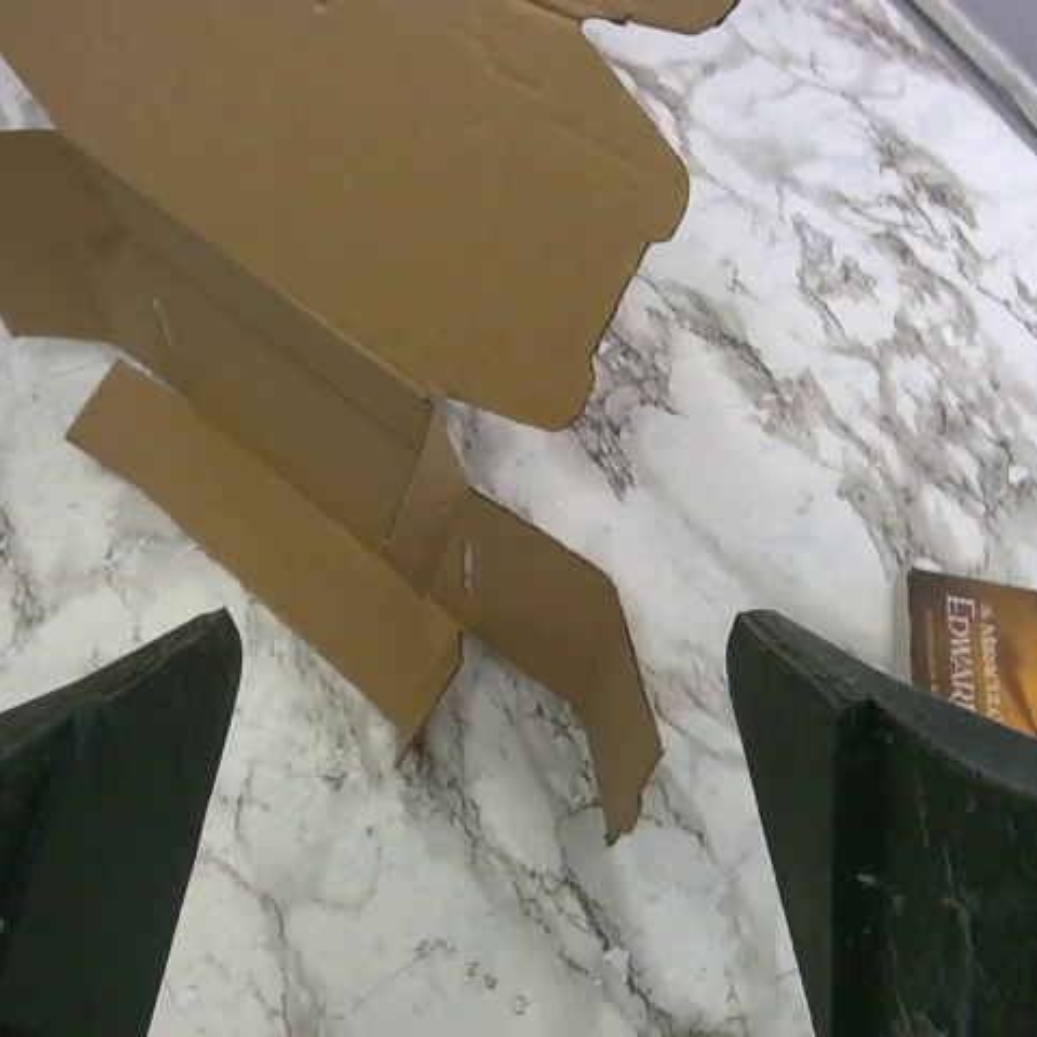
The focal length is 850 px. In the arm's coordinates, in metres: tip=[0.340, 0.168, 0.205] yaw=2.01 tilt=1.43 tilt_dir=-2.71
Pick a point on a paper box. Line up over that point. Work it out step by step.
Paper box: pixel (340, 214)
Spot straight below the gripper: (495, 846)
Error right in the image ~ -0.037 m
Error up in the image ~ 0.120 m
Image right, in the arm's axes = (cos(yaw), sin(yaw)) = (cos(2.01), sin(2.01)) = (-0.425, 0.905)
Image up, in the arm's axes = (-sin(yaw), cos(yaw)) = (-0.905, -0.425)
Move = error right * image right + error up * image up = -0.037 * (-0.425, 0.905) + 0.120 * (-0.905, -0.425) = (-0.093, -0.084) m
Target = tip + move = (0.340, 0.168) + (-0.093, -0.084) = (0.247, 0.084) m
Distance to move = sqrt((-0.093)**2 + (-0.084)**2) = 0.125 m
Lined up to begin with (within 0.02 m)? 0.125 >= 0.02, so no
